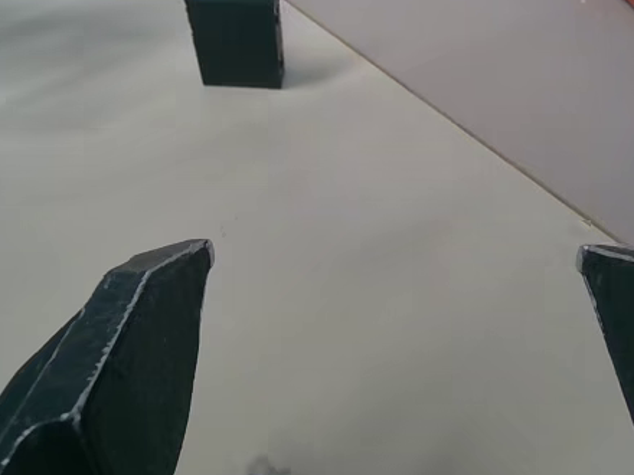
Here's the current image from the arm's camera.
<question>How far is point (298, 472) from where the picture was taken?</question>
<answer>Roughly 16.3 centimetres.</answer>
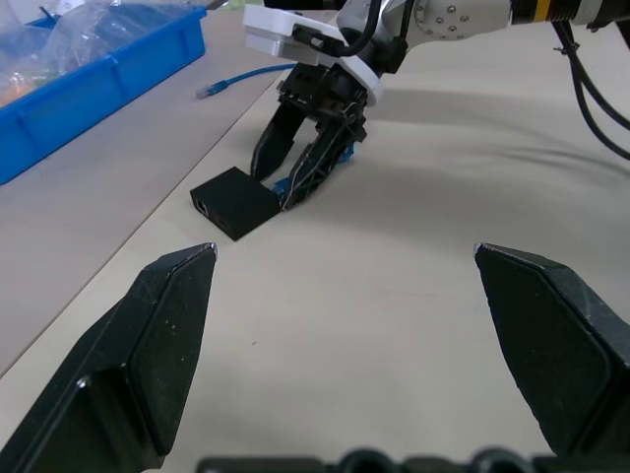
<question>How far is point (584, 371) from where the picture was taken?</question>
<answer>Roughly 6.3 centimetres.</answer>
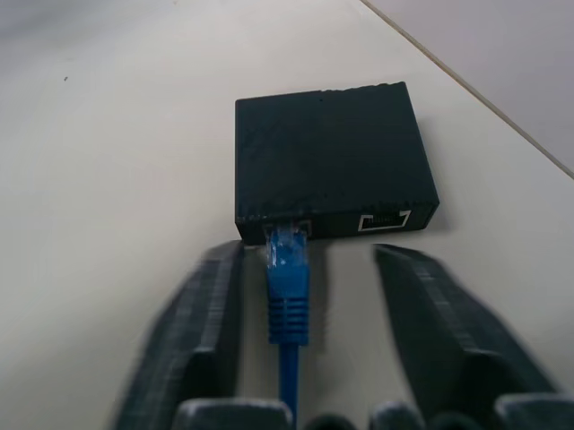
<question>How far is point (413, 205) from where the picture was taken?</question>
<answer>Roughly 9.3 centimetres.</answer>
